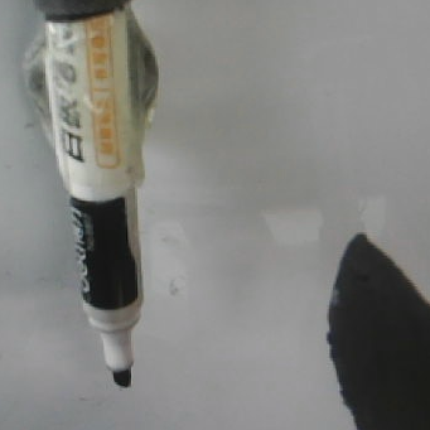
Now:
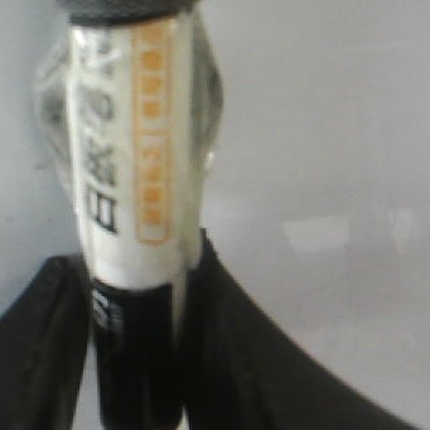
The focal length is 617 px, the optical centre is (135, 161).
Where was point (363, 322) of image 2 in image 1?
[289, 255]
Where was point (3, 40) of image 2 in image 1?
[7, 36]
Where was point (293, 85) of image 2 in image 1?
[222, 67]
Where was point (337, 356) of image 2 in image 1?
[271, 283]
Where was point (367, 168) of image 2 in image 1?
[282, 131]
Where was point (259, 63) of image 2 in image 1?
[195, 51]
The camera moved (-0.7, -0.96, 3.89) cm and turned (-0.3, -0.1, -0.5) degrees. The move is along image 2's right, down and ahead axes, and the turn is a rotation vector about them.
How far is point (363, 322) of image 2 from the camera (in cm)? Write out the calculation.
Match in image 1: (289, 255)
Lens distortion: small
With the camera's turn undone = (289, 255) rotated by (0.3, 0.1, 0.5) degrees = (289, 253)
Parallax in x = 289 - 363 = -74 px
Pixels from centre = 289 - 135 = 154 px
Depth = (focal length * move right - pixels from centre * move ahead) / parallax = (617 * (-0.7) - 154 * 3.89) / (-74) = (-431.9 - 599.06) / (-74) = -1030.96 / (-74) = 13.9 cm
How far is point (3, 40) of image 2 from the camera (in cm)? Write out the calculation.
Match in image 1: (7, 36)
Lens distortion: small
With the camera's turn undone = (7, 36) rotated by (0.3, 0.1, 0.5) degrees = (9, 32)
Parallax in y = 32 - 40 = -8 px, too small to triangulate
Estimated depth: about 10.3 cm
